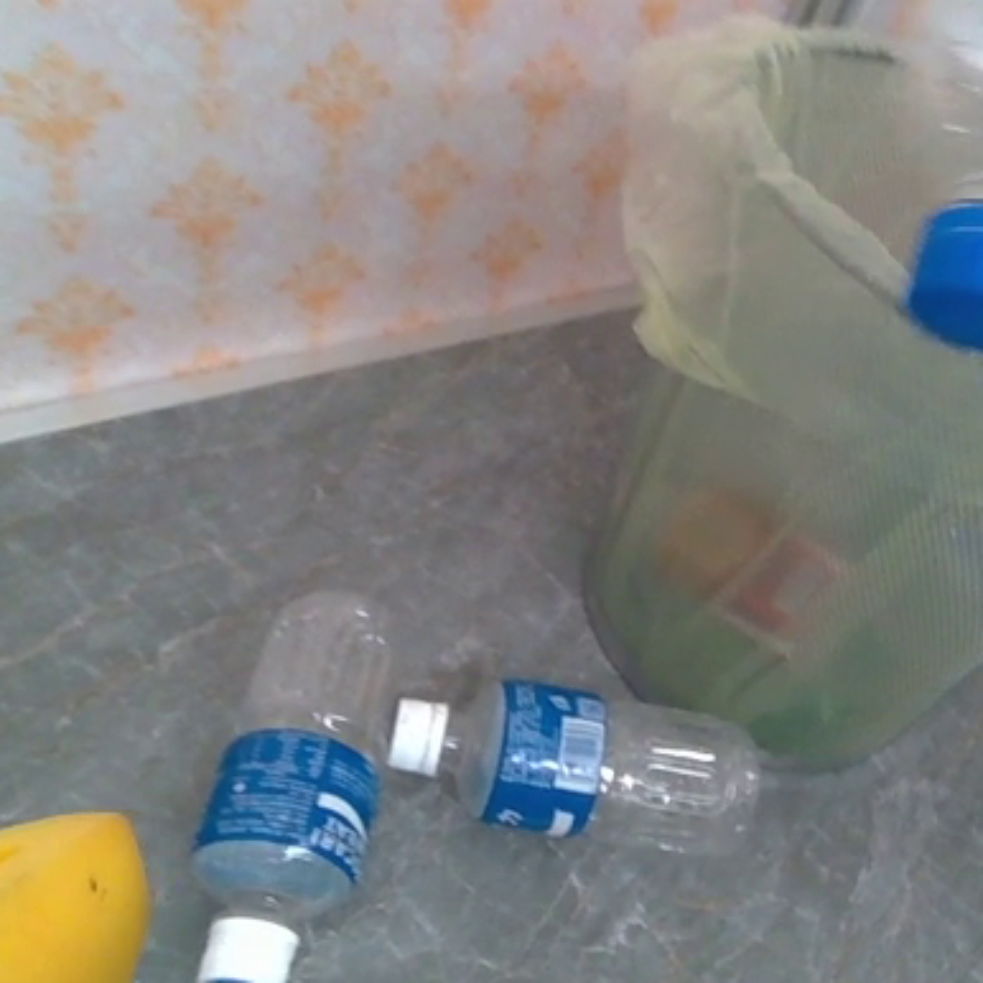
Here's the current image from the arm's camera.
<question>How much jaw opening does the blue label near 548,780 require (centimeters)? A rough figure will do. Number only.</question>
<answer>4</answer>
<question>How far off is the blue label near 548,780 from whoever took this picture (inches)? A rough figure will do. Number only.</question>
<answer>16</answer>
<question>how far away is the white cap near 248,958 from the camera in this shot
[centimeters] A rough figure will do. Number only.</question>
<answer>35</answer>
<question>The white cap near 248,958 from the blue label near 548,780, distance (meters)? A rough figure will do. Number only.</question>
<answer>0.13</answer>
